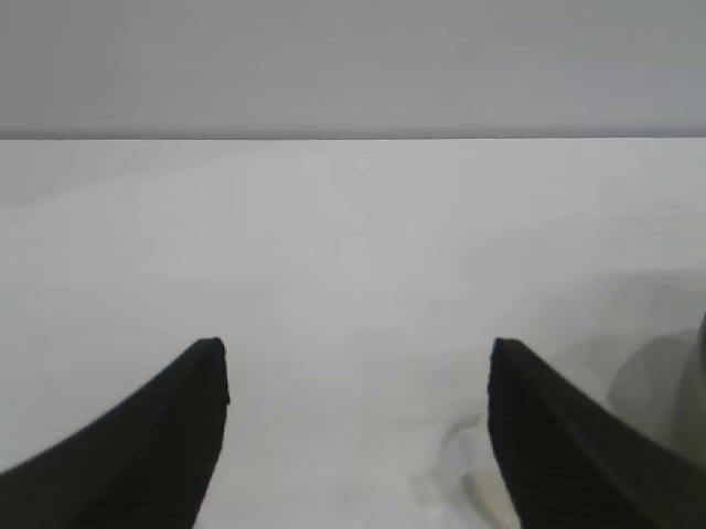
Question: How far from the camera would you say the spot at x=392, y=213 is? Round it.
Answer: 44 cm

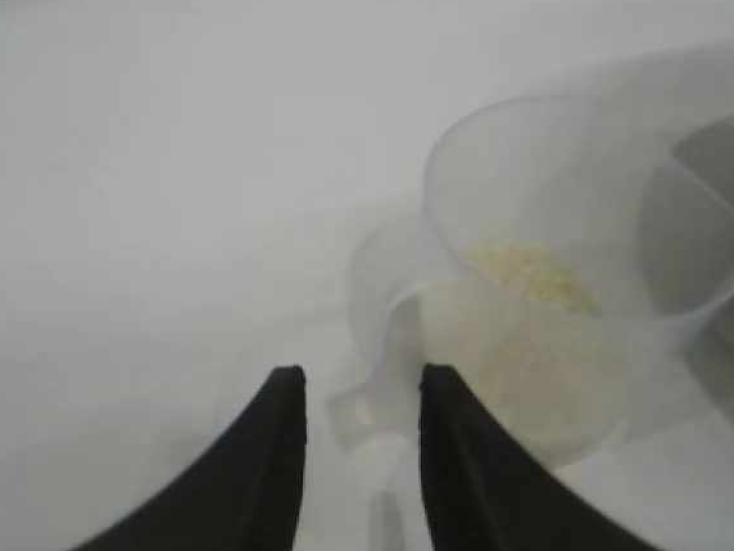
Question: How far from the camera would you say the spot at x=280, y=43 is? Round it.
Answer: 33 cm

